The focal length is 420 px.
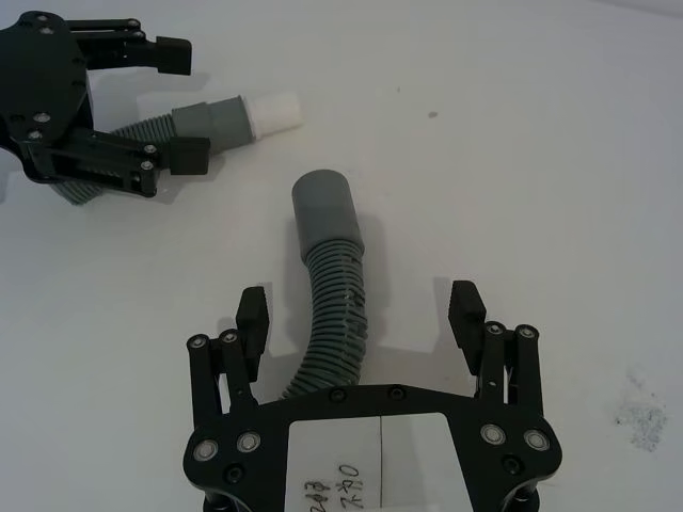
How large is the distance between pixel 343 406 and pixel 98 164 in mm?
135

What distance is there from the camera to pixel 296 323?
0.173m

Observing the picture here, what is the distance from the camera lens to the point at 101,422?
0.158m

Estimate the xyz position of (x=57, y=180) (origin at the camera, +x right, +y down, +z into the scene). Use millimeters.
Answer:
(-120, -32, 174)

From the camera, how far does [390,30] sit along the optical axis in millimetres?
256

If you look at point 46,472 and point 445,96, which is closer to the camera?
point 46,472

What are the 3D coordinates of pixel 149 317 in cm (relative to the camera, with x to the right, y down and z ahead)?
(-8.2, 2.6, 17.8)

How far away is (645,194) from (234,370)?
199mm

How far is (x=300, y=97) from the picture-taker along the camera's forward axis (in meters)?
0.232

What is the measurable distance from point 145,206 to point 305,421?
0.145 m

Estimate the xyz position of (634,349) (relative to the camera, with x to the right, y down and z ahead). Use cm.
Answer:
(11.4, 3.7, 16.3)

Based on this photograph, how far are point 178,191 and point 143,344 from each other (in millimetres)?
77

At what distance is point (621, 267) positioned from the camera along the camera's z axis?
17.9 centimetres

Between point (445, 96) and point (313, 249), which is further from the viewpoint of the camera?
point (445, 96)

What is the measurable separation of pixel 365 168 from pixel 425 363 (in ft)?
0.323

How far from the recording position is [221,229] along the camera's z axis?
0.642ft

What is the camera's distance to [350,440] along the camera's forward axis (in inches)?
4.12

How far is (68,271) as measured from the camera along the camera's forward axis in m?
0.190

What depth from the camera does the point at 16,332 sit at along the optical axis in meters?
0.177

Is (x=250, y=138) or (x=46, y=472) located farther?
(x=250, y=138)

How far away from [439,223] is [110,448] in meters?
0.161
